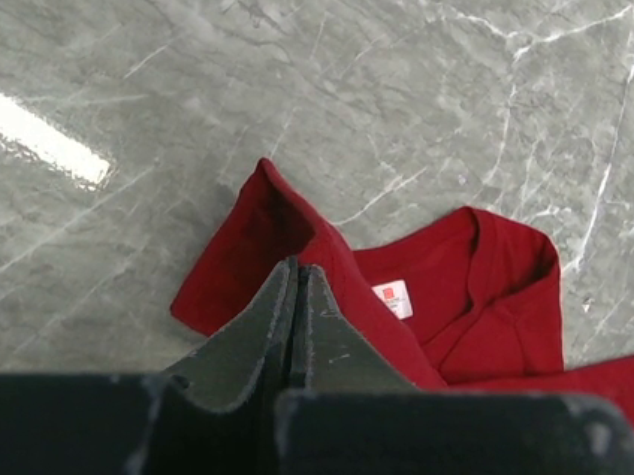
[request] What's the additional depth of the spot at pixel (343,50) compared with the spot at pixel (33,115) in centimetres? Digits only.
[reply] 8.2
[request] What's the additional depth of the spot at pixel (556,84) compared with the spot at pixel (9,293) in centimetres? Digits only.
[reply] 17.7
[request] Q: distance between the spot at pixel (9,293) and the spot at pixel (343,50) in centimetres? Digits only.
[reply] 24.4
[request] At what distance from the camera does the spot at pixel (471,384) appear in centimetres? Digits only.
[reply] 43.3
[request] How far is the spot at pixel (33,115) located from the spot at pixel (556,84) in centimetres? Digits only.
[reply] 39.3
